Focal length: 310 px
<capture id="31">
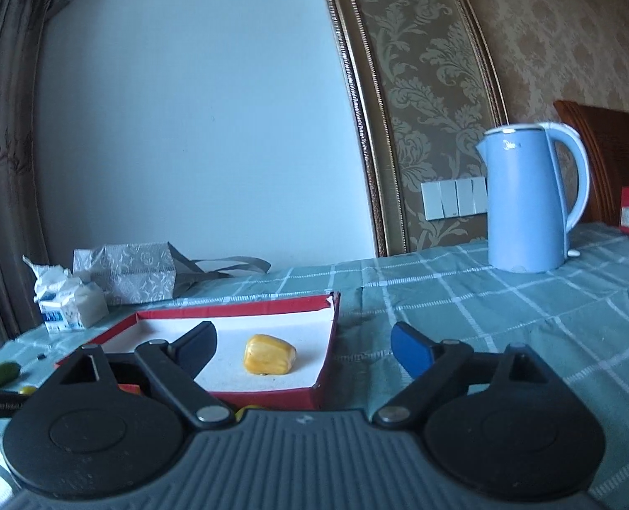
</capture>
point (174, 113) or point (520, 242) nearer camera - Point (520, 242)
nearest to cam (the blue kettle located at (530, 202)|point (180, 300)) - The blue kettle located at (530, 202)
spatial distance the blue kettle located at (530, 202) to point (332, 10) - 64.9 centimetres
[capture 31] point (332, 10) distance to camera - 60.5 centimetres
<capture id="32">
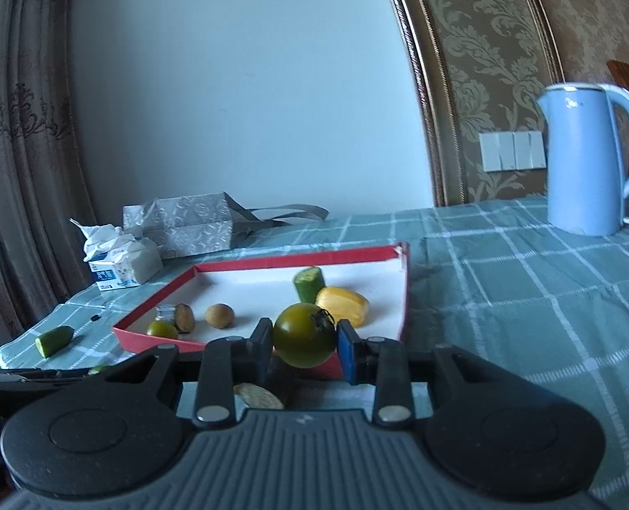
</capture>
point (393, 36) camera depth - 60.3 centimetres
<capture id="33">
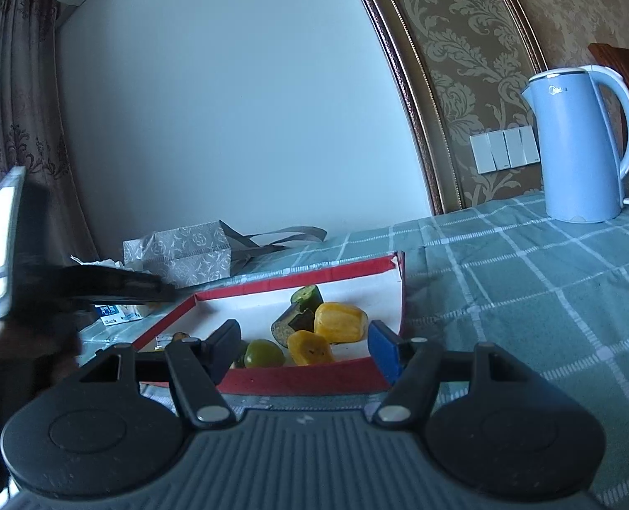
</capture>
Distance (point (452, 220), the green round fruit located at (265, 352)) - 45.1 centimetres
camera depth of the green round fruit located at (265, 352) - 25.2 centimetres
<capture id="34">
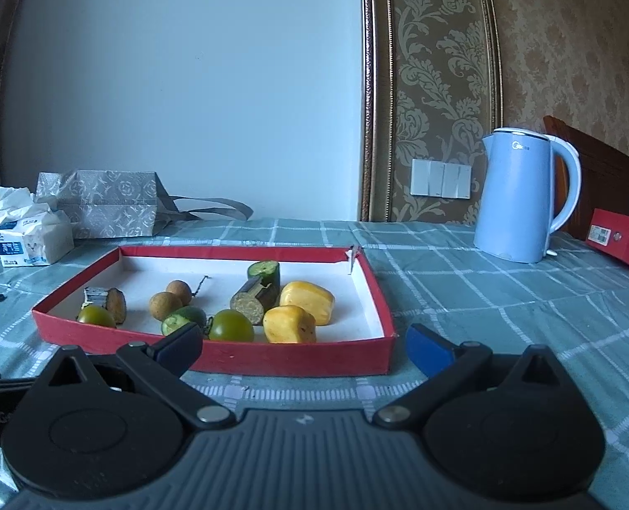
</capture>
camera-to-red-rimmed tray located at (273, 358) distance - 19.5 centimetres
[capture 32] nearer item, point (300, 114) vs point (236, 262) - Point (236, 262)
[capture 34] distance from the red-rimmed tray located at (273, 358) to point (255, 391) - 2.9 centimetres
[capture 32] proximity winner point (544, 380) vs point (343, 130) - Point (544, 380)
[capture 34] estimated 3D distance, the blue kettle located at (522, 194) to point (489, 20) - 59.3 centimetres
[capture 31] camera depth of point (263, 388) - 25.9 centimetres
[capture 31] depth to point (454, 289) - 40.1 centimetres
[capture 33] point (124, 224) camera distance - 99.8 centimetres
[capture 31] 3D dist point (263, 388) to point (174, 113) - 83.5 centimetres
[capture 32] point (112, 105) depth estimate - 86.0 centimetres
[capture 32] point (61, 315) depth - 43.9 centimetres
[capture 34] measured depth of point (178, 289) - 27.5 centimetres
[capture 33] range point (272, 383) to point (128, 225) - 103.8 centimetres
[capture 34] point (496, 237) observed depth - 47.6 centimetres
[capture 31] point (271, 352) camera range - 27.7 centimetres
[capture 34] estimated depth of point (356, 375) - 21.1 centimetres
